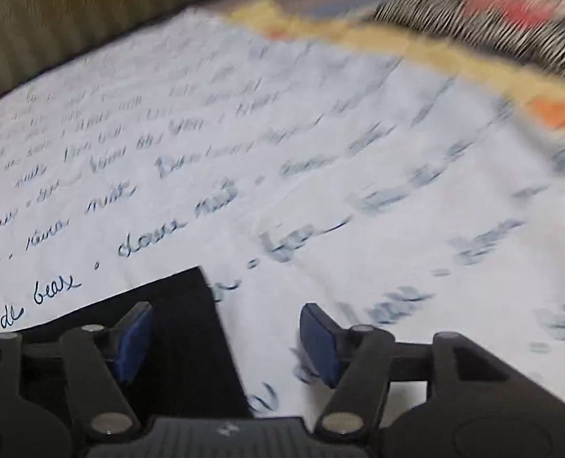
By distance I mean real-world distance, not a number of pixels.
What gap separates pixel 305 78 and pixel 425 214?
23.8cm

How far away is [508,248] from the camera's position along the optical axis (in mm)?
187

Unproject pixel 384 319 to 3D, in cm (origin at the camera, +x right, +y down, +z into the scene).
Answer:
(4.8, 4.1, 17.5)

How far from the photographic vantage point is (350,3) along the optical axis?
0.735 metres

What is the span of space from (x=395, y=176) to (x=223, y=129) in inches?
6.26

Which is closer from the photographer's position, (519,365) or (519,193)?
(519,365)

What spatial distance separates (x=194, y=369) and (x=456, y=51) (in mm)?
397

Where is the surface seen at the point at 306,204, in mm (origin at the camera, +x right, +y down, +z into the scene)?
(15, -15, 240)

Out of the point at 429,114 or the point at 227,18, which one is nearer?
the point at 429,114

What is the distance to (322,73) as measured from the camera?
39.5 cm

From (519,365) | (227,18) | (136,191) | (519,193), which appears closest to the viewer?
(519,365)

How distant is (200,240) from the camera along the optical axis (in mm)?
232

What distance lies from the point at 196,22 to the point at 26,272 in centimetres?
60.1

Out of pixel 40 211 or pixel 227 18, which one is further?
pixel 227 18

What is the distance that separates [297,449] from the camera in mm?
52

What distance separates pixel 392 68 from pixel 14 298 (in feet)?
1.270

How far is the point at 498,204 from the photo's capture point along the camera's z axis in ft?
0.691

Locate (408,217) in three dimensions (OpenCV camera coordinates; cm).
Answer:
(7.3, -0.6, 21.9)

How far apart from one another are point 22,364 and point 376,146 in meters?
0.261

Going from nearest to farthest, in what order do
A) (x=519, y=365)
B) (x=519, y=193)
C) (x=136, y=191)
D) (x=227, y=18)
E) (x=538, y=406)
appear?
(x=538, y=406), (x=519, y=365), (x=519, y=193), (x=136, y=191), (x=227, y=18)

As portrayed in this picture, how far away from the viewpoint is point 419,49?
0.382 meters

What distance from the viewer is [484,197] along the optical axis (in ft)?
0.714

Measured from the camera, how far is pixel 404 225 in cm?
21.5
